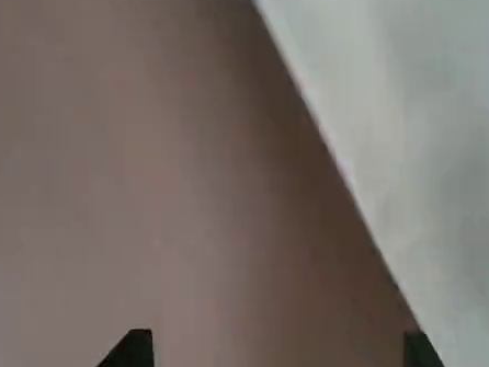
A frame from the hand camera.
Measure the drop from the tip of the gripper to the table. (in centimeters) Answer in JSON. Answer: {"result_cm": 22.8}
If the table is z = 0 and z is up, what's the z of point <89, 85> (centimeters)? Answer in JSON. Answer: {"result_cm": 0.0}
